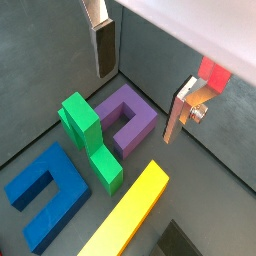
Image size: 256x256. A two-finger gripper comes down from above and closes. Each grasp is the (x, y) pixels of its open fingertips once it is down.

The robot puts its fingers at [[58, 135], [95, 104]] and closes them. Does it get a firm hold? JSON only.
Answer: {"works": true}

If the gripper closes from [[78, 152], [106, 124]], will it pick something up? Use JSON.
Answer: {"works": true}

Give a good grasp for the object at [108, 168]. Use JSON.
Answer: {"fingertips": [[68, 146], [101, 113]]}

